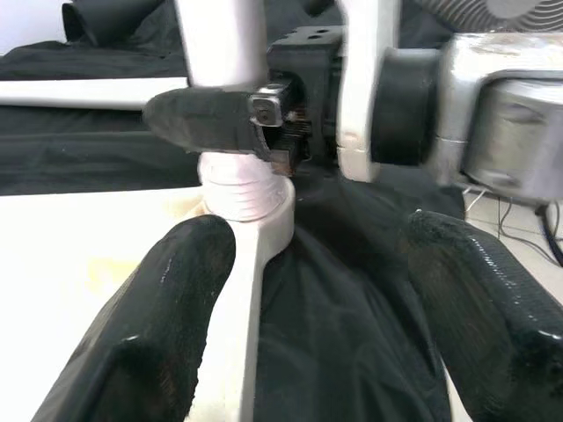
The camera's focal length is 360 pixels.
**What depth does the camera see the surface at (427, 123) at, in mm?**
around 123 mm

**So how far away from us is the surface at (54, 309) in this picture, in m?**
around 0.18 m

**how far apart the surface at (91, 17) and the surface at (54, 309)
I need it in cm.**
around 40 cm

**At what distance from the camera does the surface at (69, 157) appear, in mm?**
around 265 mm

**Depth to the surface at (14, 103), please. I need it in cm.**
around 32 cm

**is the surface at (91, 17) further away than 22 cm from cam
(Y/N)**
Y

